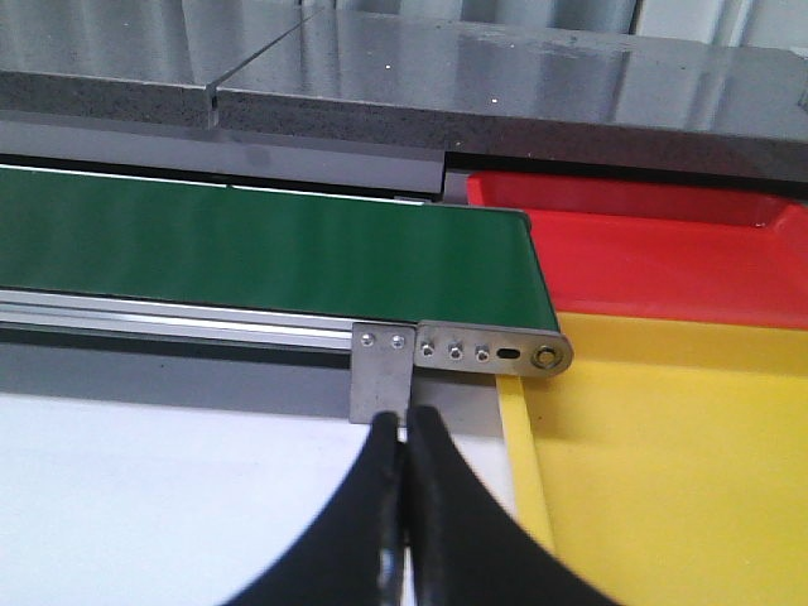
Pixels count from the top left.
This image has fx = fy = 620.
Considering the yellow tray at (660, 455) and the metal bracket at (383, 347), the one nearest the gripper tips turns out to be the metal bracket.
